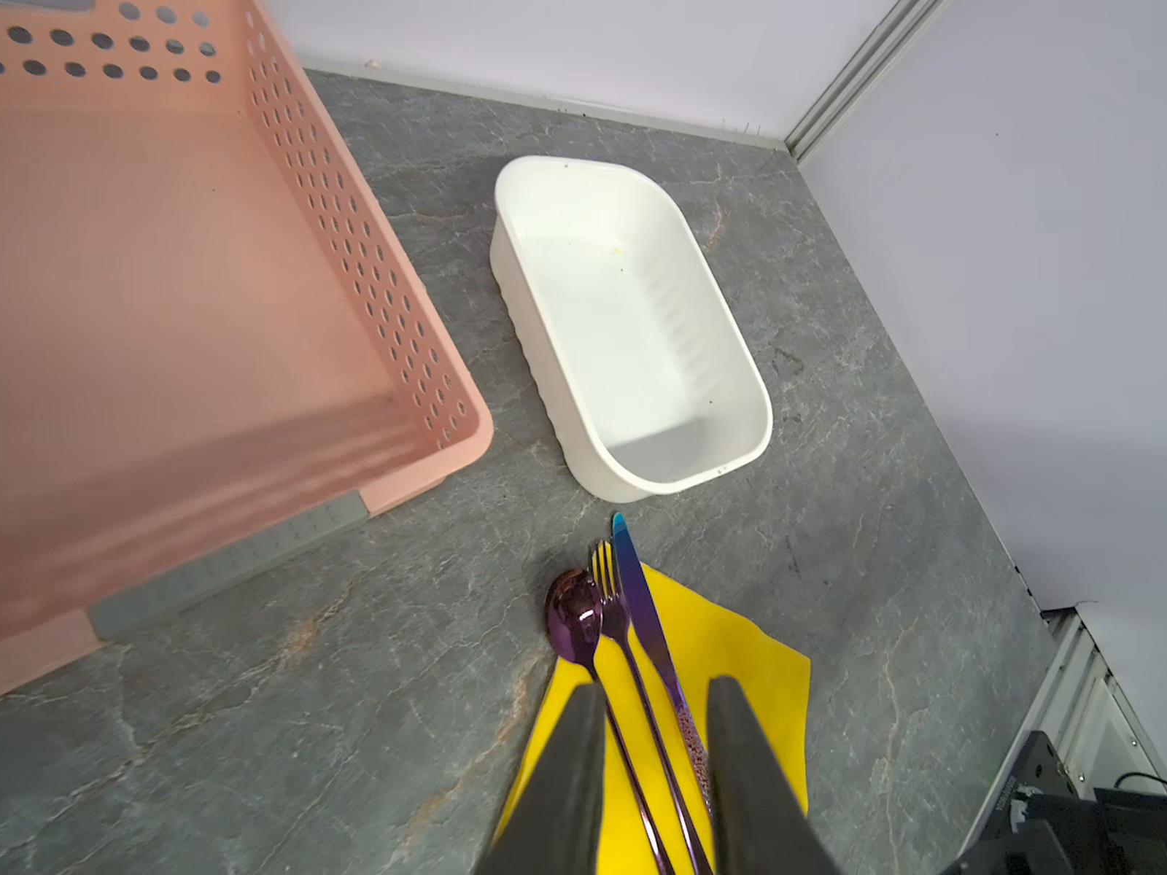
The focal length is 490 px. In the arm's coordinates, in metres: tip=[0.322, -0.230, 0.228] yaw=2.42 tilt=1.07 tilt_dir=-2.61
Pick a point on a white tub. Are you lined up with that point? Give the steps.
White tub: at (650, 384)
Spot straight below the gripper: (440, 727)
Gap right in the picture ~ 0.120 m
Gap up in the picture ~ 0.233 m
Picture right, in the arm's axes = (cos(yaw), sin(yaw)) = (cos(2.42), sin(2.42)) = (-0.751, 0.661)
Picture up, in the arm's axes = (-sin(yaw), cos(yaw)) = (-0.661, -0.751)
Move = gap right * picture right + gap up * picture up = 0.120 * (-0.751, 0.661) + 0.233 * (-0.661, -0.751) = (-0.244, -0.096) m
Target = tip + move = (0.322, -0.230) + (-0.244, -0.096) = (0.078, -0.326) m
Distance to move = sqrt((-0.244)**2 + (-0.096)**2) = 0.262 m
Lined up (within 0.02 m)? 0.262 >= 0.02, so no
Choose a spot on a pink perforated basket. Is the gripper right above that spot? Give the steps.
Pink perforated basket: at (198, 356)
Spot straight below the gripper: (440, 727)
Gap right in the picture ~ -0.154 m
Gap up in the picture ~ 0.159 m
Picture right, in the arm's axes = (cos(yaw), sin(yaw)) = (cos(2.42), sin(2.42)) = (-0.751, 0.661)
Picture up, in the arm's axes = (-sin(yaw), cos(yaw)) = (-0.661, -0.751)
Move = gap right * picture right + gap up * picture up = -0.154 * (-0.751, 0.661) + 0.159 * (-0.661, -0.751) = (0.011, -0.221) m
Target = tip + move = (0.322, -0.230) + (0.011, -0.221) = (0.333, -0.451) m
Distance to move = sqrt(0.011**2 + (-0.221)**2) = 0.221 m
Lined up (within 0.02 m)? 0.221 >= 0.02, so no
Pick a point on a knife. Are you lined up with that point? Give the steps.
Knife: at (631, 569)
Spot straight below the gripper: (440, 727)
Gap right in the picture ~ 0.107 m
Gap up in the picture ~ 0.087 m
Picture right, in the arm's axes = (cos(yaw), sin(yaw)) = (cos(2.42), sin(2.42)) = (-0.751, 0.661)
Picture up, in the arm's axes = (-sin(yaw), cos(yaw)) = (-0.661, -0.751)
Move = gap right * picture right + gap up * picture up = 0.107 * (-0.751, 0.661) + 0.087 * (-0.661, -0.751) = (-0.138, 0.005) m
Target = tip + move = (0.322, -0.230) + (-0.138, 0.005) = (0.184, -0.225) m
Distance to move = sqrt((-0.138)**2 + 0.005**2) = 0.138 m
Lined up (within 0.02 m)? 0.138 >= 0.02, so no
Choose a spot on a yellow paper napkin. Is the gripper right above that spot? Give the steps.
Yellow paper napkin: at (718, 645)
Spot straight below the gripper: (440, 727)
Gap right in the picture ~ 0.179 m
Gap up in the picture ~ 0.047 m
Picture right, in the arm's axes = (cos(yaw), sin(yaw)) = (cos(2.42), sin(2.42)) = (-0.751, 0.661)
Picture up, in the arm's axes = (-sin(yaw), cos(yaw)) = (-0.661, -0.751)
Move = gap right * picture right + gap up * picture up = 0.179 * (-0.751, 0.661) + 0.047 * (-0.661, -0.751) = (-0.165, 0.083) m
Target = tip + move = (0.322, -0.230) + (-0.165, 0.083) = (0.157, -0.147) m
Distance to move = sqrt((-0.165)**2 + 0.083**2) = 0.185 m
Lined up (within 0.02 m)? 0.185 >= 0.02, so no
